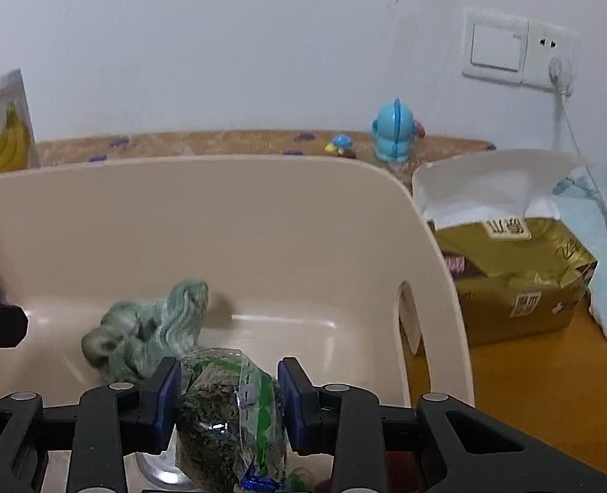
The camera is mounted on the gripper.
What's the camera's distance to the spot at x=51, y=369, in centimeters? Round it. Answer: 26 cm
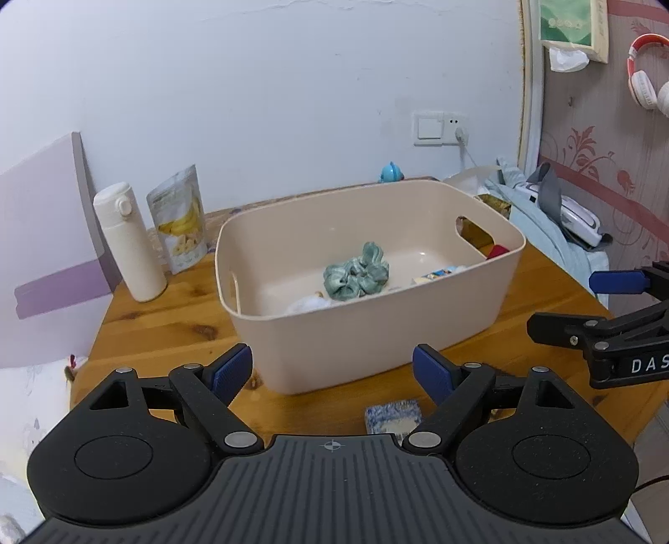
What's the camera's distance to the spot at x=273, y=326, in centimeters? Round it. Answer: 21 cm
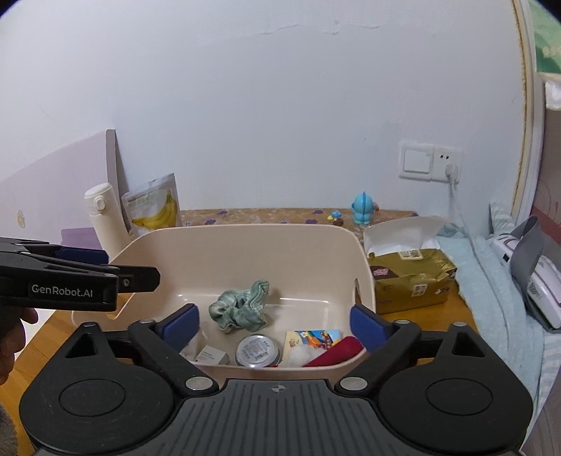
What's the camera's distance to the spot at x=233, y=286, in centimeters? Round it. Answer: 38 cm
